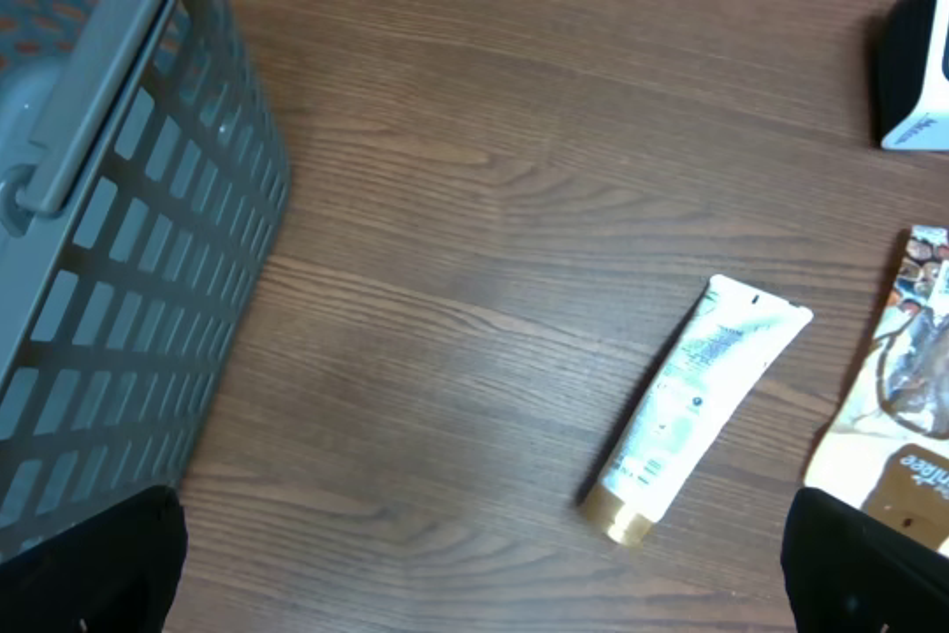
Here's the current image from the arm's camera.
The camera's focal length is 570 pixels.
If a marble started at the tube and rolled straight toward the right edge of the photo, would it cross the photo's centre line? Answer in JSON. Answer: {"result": "no"}
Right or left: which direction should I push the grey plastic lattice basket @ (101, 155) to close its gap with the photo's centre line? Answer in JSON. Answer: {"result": "right"}
